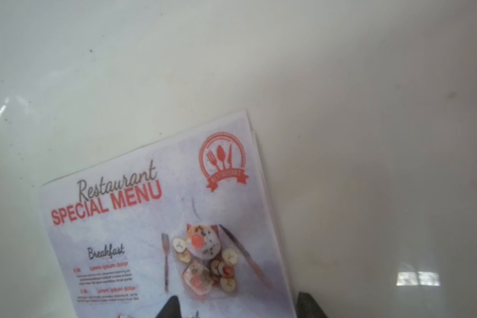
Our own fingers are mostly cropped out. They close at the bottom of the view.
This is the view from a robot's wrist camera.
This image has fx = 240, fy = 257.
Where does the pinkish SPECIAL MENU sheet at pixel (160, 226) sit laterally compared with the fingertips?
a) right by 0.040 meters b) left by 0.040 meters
b
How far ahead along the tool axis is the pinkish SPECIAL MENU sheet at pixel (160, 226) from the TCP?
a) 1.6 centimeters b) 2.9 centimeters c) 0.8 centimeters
b
